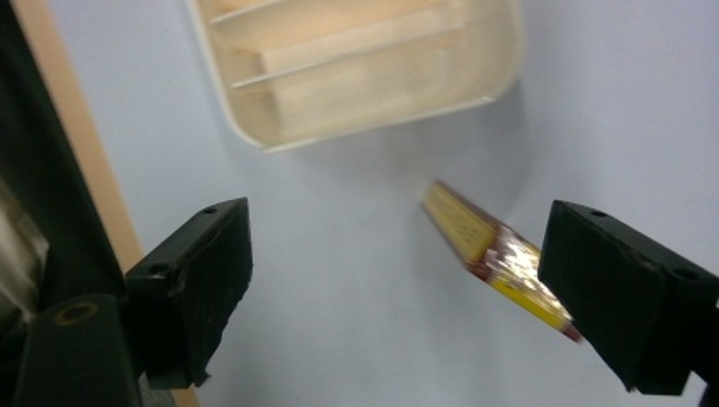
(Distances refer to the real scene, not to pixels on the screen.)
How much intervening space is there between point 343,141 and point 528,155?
0.424 ft

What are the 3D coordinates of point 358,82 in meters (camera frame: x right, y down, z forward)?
(0.000, -0.080, 0.245)

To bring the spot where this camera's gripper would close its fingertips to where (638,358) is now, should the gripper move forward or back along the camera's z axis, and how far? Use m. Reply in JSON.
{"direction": "back", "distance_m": 0.046}

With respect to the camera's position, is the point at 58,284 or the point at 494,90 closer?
the point at 494,90

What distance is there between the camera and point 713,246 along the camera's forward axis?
0.271m

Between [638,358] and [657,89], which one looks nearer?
[638,358]

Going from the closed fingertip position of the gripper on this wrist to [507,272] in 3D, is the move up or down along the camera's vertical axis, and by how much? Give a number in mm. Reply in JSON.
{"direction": "down", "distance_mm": 21}

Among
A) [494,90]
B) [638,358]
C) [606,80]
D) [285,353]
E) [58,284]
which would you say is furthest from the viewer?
[58,284]

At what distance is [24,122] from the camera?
0.275 m

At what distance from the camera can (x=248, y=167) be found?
25.7 centimetres

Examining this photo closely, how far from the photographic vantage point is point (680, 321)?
0.062 meters

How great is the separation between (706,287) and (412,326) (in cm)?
23.8

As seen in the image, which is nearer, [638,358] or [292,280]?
[638,358]

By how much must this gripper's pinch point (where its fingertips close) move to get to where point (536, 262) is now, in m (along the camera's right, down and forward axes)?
(0.061, 0.017, 0.032)

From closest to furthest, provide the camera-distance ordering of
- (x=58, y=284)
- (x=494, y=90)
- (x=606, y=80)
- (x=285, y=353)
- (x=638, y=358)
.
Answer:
(x=638, y=358), (x=494, y=90), (x=606, y=80), (x=285, y=353), (x=58, y=284)

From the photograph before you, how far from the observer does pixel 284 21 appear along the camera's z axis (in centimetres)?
19.7

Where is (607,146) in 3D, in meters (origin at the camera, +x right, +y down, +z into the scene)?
(0.174, -0.039, 0.256)

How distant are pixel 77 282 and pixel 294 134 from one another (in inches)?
9.55

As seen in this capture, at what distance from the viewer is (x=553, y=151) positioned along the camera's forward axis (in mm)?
256

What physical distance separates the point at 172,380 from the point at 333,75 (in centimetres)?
21.3

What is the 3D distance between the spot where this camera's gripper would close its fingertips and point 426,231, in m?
0.161

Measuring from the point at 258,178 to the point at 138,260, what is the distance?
0.390 feet

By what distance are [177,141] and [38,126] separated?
0.124m

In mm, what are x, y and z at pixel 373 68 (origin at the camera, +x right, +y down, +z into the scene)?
(10, -89, 243)

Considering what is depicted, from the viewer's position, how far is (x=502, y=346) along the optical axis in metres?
0.286

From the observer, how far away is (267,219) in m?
0.265

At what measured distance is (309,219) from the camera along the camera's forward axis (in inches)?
10.44
